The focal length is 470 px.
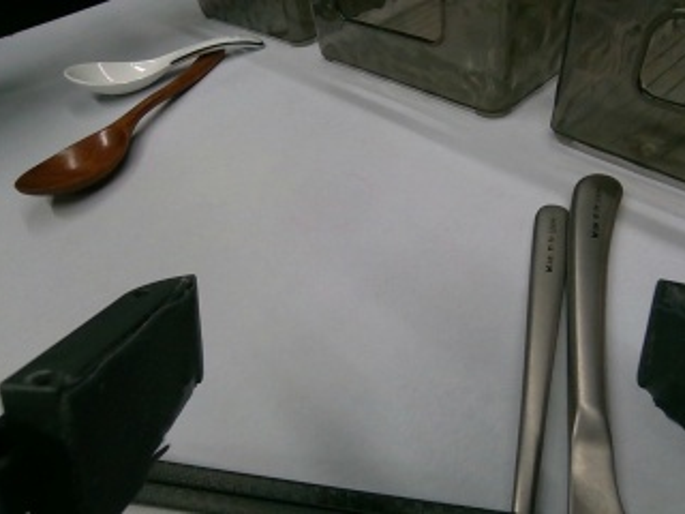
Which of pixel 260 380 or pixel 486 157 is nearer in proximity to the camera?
pixel 260 380

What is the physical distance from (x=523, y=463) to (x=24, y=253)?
0.780ft

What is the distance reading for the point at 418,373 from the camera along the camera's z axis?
146 mm

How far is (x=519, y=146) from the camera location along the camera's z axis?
0.212 meters

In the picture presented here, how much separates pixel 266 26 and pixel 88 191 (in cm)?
18.7

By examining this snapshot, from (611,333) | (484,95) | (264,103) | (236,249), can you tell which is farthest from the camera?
(264,103)

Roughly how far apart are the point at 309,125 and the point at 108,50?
0.258 meters

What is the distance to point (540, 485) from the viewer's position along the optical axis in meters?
0.117

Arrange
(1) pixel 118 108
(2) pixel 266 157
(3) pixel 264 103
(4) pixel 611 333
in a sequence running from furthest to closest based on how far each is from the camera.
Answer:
1. (1) pixel 118 108
2. (3) pixel 264 103
3. (2) pixel 266 157
4. (4) pixel 611 333

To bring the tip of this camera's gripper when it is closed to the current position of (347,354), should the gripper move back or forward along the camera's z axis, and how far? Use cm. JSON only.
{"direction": "forward", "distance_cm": 4.5}

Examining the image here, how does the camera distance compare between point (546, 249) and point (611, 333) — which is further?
point (546, 249)

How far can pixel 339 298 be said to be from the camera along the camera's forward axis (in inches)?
6.83

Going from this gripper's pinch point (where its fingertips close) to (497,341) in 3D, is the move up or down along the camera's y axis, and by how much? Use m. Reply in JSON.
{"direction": "down", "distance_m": 0.021}

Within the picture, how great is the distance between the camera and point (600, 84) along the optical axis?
17.9cm

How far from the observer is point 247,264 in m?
0.196

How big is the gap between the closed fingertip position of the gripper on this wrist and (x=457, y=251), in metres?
0.072

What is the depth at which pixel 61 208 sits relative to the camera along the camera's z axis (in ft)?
0.833

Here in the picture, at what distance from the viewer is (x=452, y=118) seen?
23.8 cm

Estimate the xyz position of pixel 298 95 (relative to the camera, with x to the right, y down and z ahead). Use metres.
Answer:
(-0.027, -0.100, 0.289)

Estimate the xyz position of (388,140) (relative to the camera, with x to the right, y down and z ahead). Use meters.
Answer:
(0.024, -0.060, 0.237)

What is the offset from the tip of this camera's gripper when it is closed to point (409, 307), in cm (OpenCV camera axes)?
(0.8, 1.1, 5.3)

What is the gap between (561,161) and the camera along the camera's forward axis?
20.0cm

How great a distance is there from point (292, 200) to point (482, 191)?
8.6cm

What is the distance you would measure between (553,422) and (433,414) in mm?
34

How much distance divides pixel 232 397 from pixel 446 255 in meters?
0.091

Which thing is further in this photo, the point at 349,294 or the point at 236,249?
the point at 236,249

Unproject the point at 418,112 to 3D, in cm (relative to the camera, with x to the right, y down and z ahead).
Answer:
(4.1, -7.8, 24.8)
